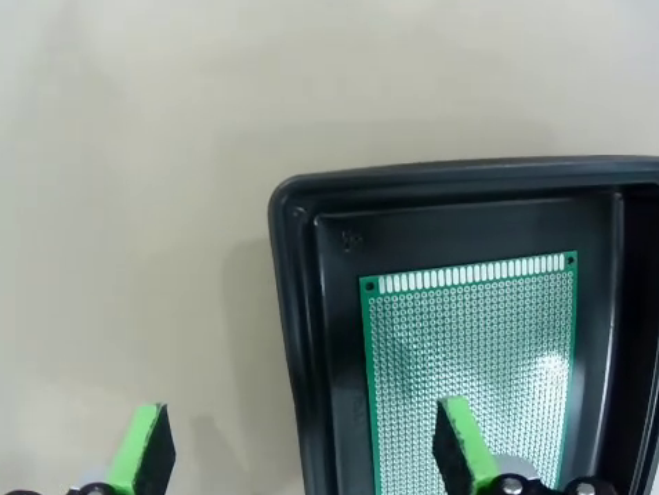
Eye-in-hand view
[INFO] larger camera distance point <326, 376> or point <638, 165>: point <326, 376>
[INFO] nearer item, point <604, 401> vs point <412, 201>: point <412, 201>
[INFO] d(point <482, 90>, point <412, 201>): 0.046 m
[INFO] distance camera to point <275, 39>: 0.150 m
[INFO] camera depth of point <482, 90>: 0.156 m
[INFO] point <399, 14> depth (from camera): 0.150 m
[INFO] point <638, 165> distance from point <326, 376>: 0.124 m
